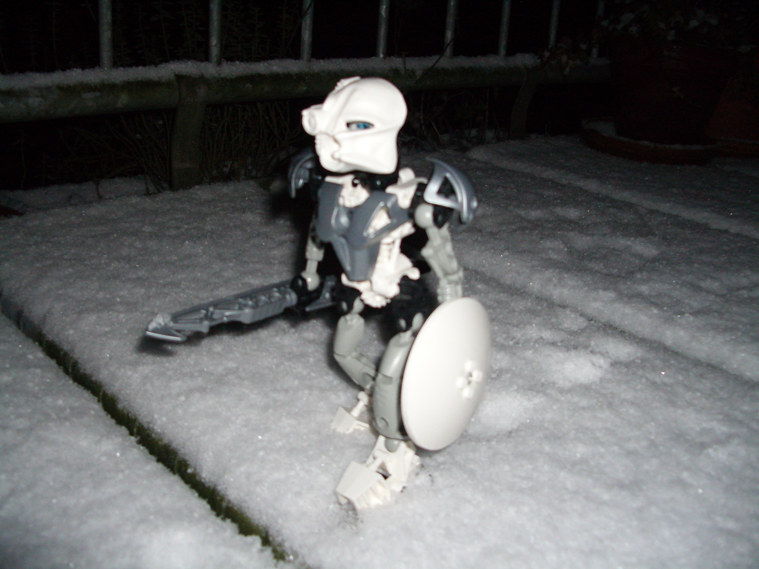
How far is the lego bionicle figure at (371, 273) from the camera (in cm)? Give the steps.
Edge pixels: (389, 81), (163, 340)
True size: about 15.5 cm
Apparent size = sqrt((389 - 163)^2 + (340 - 81)^2) = 344 px
Focal length: about 770 px
Depth = focal length * true size / apparent size = 770 * 15.5 / 344 = 34.7 cm
